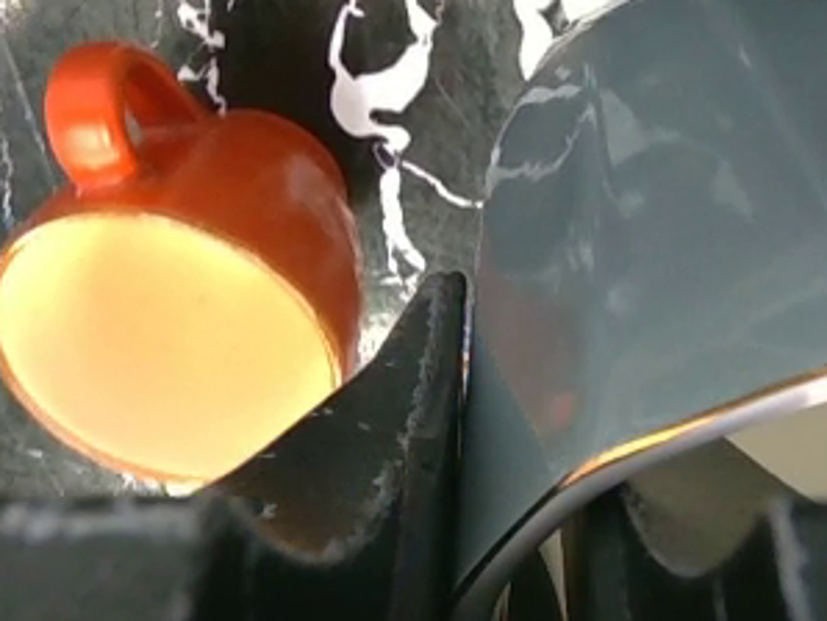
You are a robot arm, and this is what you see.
Question: If the gripper always grabs whichever remaining object is closest to the camera, would it grab the orange cup later than the blue-grey mug?
Options: no | yes
Answer: yes

Question: Suppose someone insists the orange cup is not farther from the camera than the blue-grey mug. Are they wrong or right?
Options: wrong | right
Answer: wrong

Question: To widen the gap between the orange cup and the blue-grey mug, which way in the picture should the orange cup be slid, left or right?
Options: right | left
Answer: left

Question: To move the orange cup off the picture by the shortest route, should it be slid left or right?
Options: left | right
Answer: left

